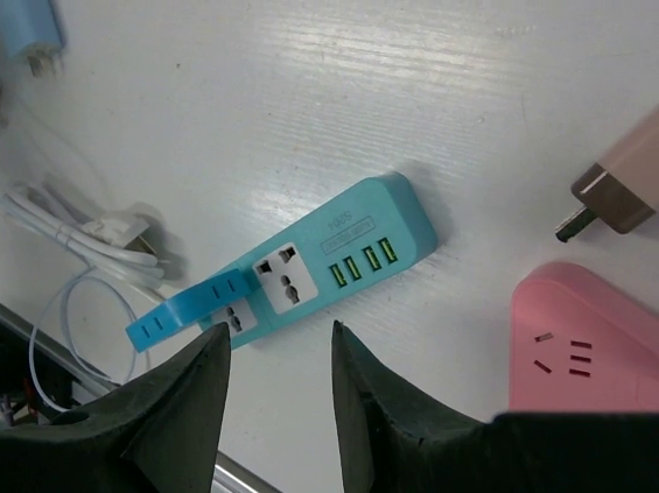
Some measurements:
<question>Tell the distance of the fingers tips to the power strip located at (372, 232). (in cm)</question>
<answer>9.6 cm, roughly.</answer>
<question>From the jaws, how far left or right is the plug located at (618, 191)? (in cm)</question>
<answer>Approximately 12.0 cm to the right.</answer>
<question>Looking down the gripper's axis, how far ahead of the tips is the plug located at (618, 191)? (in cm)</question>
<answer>It's 4.7 cm.</answer>
